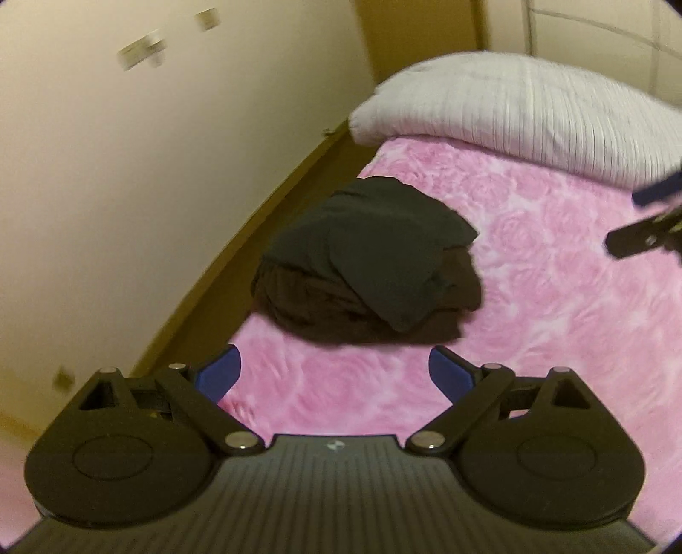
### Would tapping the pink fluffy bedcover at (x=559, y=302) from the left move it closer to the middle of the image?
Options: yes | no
no

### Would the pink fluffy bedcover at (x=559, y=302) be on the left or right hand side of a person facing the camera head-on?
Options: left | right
left

